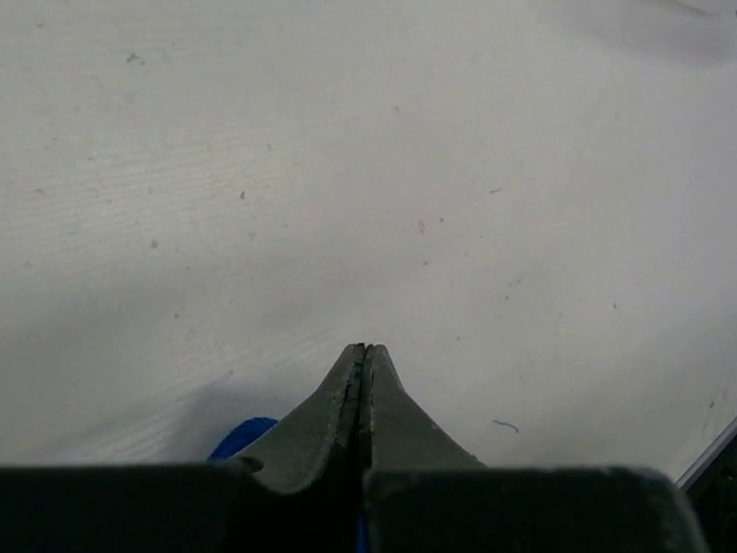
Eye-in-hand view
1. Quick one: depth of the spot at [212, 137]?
I'd say 23.8 centimetres.
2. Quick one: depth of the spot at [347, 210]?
I'd say 27.2 centimetres.
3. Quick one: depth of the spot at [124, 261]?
I'd say 21.8 centimetres.
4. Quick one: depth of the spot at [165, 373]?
I'd say 22.5 centimetres.
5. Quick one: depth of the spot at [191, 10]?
I'd say 23.4 centimetres.
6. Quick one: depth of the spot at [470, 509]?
I'd say 3.2 centimetres.
